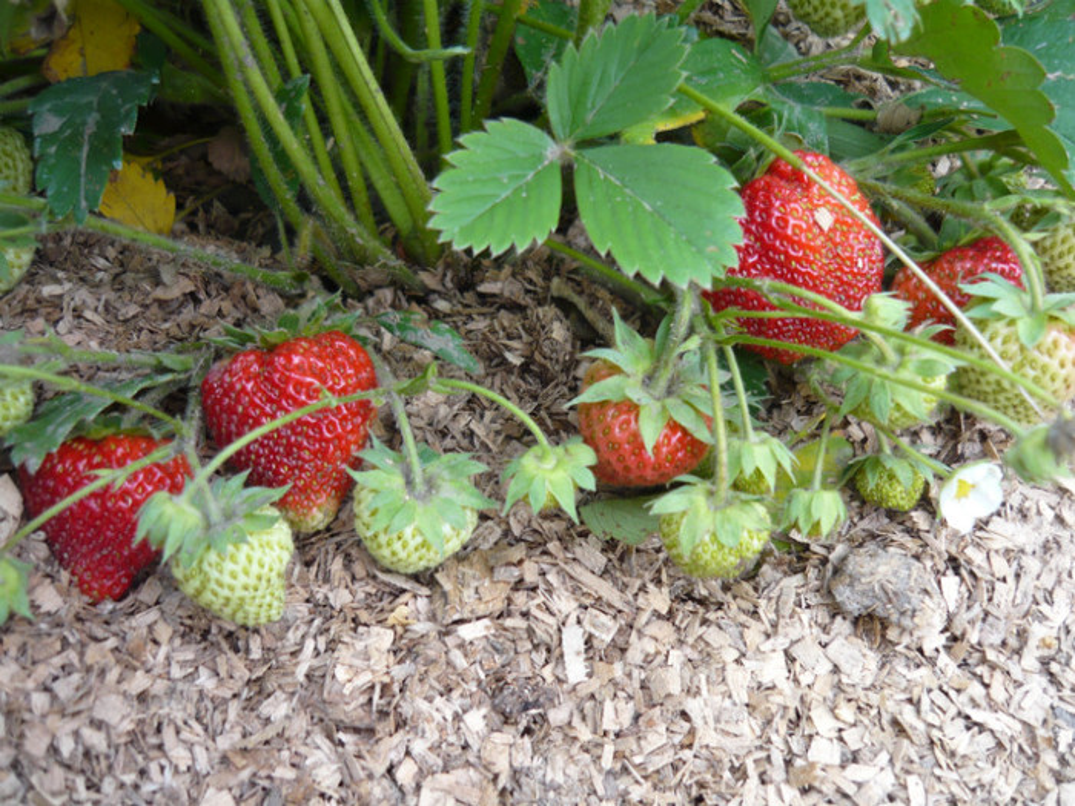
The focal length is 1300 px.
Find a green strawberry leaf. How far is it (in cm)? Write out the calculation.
Location: (659, 211)
Edge pixels: (576, 168), (734, 251)
Apparent span = √((734 - 576)² + (251 - 168)²) = 178 px
Actual span ≈ 3.4 cm
Distance = focal length · actual span / apparent span = 1300 · 3.4 / 178 = 24.8 cm
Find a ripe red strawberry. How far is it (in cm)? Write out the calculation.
Location: (803, 254)
Edge pixels: (790, 363), (816, 154)
Apparent span = √((816 - 790)² + (363 - 154)²) = 211 px
Actual span ≈ 4.6 cm
Distance = focal length · actual span / apparent span = 1300 · 4.6 / 211 = 28.3 cm
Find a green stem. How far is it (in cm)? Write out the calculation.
Location: (851, 211)
Edge pixels: (682, 85), (1035, 404)
Apparent span = √((1035 - 682)² + (404 - 85)²) = 476 px
Actual span ≈ 9.4 cm
Distance = focal length · actual span / apparent span = 1300 · 9.4 / 476 = 25.7 cm
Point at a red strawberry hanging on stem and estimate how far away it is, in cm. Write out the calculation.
Location: (286, 392)
Edge pixels: (286, 318), (307, 531)
Apparent span = √((307 - 286)² + (531 - 318)²) = 214 px
Actual span ≈ 4.5 cm
Distance = focal length · actual span / apparent span = 1300 · 4.5 / 214 = 27.3 cm
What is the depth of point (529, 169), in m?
0.25
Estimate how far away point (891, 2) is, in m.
0.24
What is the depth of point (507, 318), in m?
0.32
